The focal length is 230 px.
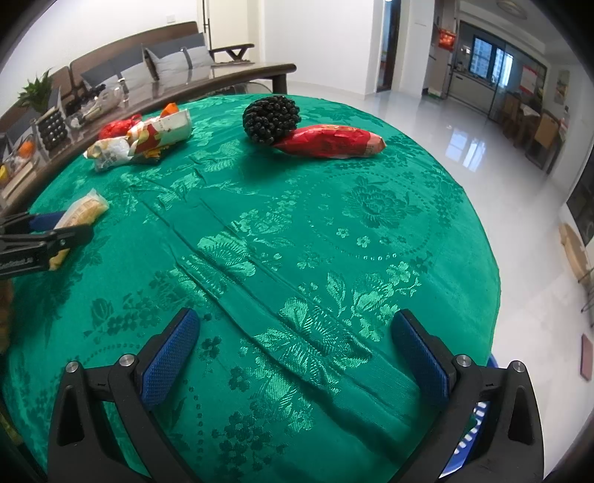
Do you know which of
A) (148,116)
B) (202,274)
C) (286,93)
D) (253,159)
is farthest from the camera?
(286,93)

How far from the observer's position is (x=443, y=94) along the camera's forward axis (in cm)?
280.7

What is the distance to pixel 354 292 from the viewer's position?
0.381ft

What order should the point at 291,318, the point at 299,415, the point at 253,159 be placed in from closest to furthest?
the point at 299,415 < the point at 291,318 < the point at 253,159

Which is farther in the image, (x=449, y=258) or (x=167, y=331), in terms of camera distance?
(x=449, y=258)

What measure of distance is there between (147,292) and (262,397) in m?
0.09

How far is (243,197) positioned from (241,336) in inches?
4.29

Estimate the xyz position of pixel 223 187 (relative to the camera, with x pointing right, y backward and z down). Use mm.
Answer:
(-60, -182, -49)

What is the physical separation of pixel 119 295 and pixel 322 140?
207 mm

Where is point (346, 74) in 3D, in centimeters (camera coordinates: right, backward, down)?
(55.0, -187.9, -180.4)

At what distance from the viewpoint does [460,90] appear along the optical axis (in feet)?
9.60

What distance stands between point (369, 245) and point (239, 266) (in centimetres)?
8.0

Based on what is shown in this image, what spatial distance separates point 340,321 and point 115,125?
0.48 m

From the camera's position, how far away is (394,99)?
218.0 centimetres

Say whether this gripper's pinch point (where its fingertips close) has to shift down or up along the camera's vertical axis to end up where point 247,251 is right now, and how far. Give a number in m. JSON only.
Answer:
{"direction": "up", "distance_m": 0.033}

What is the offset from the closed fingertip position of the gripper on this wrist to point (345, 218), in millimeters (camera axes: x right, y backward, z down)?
(34, -27, -55)

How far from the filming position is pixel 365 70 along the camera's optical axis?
1.74 metres

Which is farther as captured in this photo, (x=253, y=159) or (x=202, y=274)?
(x=253, y=159)

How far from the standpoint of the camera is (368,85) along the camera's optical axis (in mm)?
1896

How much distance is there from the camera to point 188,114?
0.697ft

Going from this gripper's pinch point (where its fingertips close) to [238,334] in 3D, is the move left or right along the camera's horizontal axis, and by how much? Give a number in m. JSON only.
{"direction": "left", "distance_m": 0.028}

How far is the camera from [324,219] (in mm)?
156

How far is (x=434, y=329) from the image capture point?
9.9cm

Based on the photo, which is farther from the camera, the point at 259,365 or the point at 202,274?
the point at 202,274

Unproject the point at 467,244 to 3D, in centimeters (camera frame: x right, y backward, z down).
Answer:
(13.6, -14.3, -0.1)

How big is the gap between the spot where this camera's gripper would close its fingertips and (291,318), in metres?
0.03

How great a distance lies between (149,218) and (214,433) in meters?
0.16
